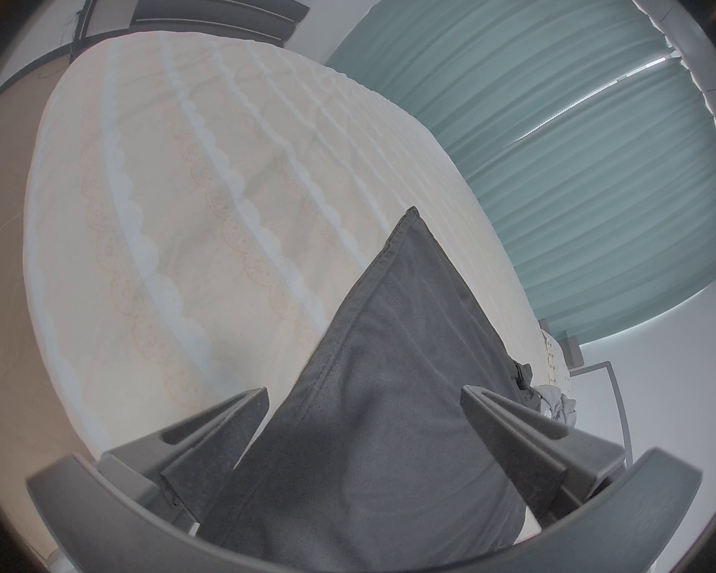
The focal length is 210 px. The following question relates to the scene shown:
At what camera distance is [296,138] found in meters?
0.209

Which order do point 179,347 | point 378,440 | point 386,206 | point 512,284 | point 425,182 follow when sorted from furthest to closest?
point 512,284, point 425,182, point 386,206, point 378,440, point 179,347

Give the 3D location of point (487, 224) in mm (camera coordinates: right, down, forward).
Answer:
(618, -298, 883)

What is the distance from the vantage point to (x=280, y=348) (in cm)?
12.5

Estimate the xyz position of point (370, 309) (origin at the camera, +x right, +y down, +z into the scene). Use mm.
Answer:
(10, 20, 182)

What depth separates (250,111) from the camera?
0.584ft

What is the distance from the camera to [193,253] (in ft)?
0.354

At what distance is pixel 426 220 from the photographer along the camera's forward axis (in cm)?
35.5

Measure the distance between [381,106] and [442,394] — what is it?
2.459 feet

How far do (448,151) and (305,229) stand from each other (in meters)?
1.589

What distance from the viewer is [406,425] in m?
0.159

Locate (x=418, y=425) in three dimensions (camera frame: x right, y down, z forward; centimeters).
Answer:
(5.6, 12.8, 16.8)

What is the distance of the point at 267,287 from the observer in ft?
0.439

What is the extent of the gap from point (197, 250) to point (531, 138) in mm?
1730

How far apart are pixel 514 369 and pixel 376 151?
52.7 cm

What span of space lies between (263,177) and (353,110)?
350mm

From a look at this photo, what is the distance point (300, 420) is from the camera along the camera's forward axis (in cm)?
11.0

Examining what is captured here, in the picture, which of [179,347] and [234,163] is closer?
[179,347]

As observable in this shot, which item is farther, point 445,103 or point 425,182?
point 445,103

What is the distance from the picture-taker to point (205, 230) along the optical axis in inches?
4.59

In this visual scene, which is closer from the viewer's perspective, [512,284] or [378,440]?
[378,440]

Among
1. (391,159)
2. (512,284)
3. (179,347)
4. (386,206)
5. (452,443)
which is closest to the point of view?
(179,347)

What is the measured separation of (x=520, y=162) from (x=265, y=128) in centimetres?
158.4
